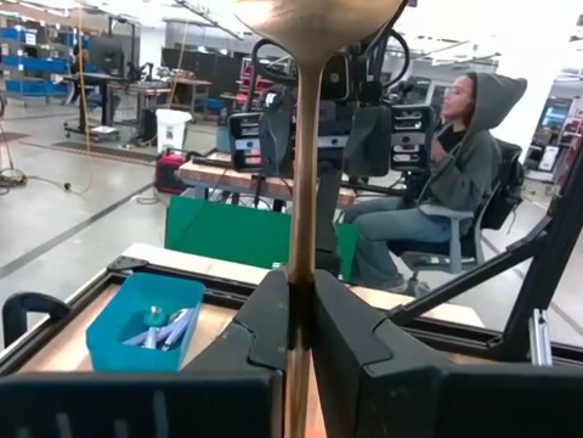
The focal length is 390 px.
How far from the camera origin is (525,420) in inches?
1.50

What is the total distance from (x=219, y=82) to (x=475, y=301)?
411.6cm

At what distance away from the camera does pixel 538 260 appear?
2.117 feet

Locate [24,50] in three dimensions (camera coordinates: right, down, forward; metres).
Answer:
(-3.689, -2.333, 5.129)

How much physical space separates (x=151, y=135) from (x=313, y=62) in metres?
5.91

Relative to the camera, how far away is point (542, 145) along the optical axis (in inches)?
215.77

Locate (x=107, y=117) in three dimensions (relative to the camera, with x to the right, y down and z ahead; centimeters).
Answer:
(-264.1, -145.6, 543.8)

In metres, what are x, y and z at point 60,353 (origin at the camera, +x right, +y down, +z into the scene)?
(-0.325, 0.189, 0.523)

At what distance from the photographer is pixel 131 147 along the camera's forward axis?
5.37 meters

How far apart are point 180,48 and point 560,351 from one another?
5.43 metres

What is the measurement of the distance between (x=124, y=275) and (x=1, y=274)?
2.02 meters

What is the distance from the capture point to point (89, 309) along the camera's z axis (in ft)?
2.04

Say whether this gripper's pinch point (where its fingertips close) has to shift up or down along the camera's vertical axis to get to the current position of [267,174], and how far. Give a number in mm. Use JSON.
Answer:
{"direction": "up", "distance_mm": 62}

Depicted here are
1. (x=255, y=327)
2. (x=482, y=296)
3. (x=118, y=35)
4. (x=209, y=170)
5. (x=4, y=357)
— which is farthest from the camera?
(x=118, y=35)

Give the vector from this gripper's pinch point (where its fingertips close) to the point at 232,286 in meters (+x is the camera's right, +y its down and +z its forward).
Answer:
(-0.116, 0.111, 0.646)

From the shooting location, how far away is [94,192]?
3.67m

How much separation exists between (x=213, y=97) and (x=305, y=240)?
5578mm

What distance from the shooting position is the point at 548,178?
18.282 feet

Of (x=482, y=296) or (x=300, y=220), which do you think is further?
(x=482, y=296)

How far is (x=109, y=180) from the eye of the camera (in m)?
4.10

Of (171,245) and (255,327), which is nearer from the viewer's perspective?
(255,327)

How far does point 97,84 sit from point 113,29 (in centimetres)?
75.8

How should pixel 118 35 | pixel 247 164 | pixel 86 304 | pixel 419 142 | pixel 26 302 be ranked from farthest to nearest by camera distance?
pixel 118 35
pixel 86 304
pixel 26 302
pixel 247 164
pixel 419 142

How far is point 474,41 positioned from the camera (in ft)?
15.52

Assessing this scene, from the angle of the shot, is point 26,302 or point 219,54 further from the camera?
point 219,54

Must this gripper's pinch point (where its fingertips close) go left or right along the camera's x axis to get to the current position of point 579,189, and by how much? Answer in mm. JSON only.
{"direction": "right", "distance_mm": 418}

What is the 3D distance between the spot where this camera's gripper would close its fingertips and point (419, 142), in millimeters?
282
